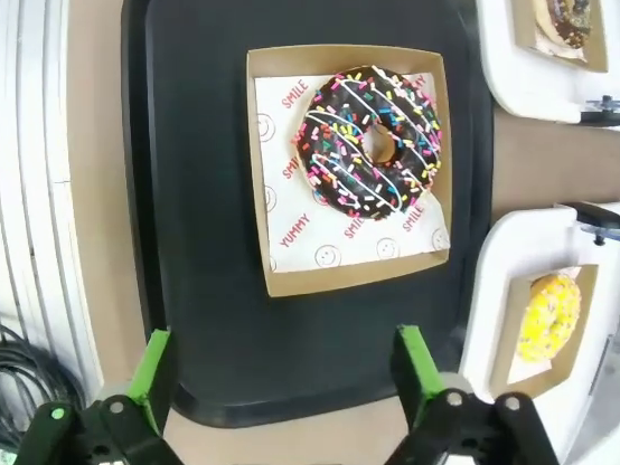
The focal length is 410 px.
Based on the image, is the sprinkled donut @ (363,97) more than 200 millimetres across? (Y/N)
N

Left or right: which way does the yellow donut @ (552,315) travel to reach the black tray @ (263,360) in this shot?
Left

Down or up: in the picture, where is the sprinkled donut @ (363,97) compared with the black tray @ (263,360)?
Up

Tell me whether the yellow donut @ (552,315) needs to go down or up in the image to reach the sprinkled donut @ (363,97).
Up

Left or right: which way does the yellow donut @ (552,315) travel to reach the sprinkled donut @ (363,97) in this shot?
Left

